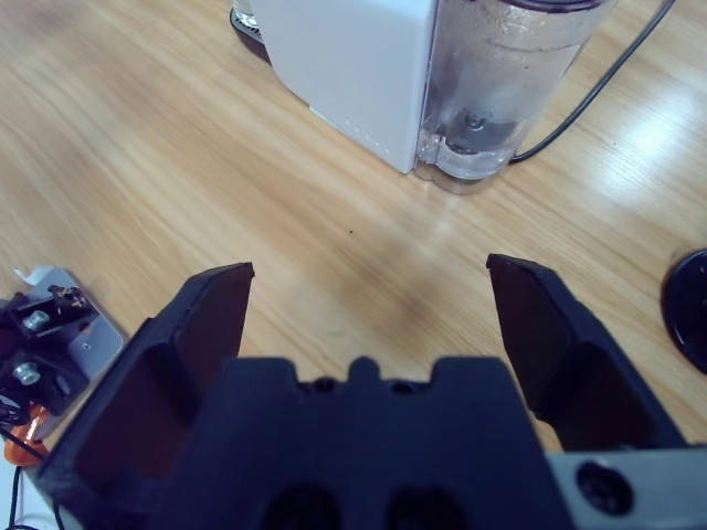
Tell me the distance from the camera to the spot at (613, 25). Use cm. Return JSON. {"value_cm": 33.8}
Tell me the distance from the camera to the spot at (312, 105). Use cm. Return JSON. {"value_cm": 32.2}
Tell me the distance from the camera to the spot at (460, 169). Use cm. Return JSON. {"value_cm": 26.6}
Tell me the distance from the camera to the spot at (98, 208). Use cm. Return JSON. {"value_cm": 31.7}
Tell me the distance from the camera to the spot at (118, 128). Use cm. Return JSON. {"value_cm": 34.0}
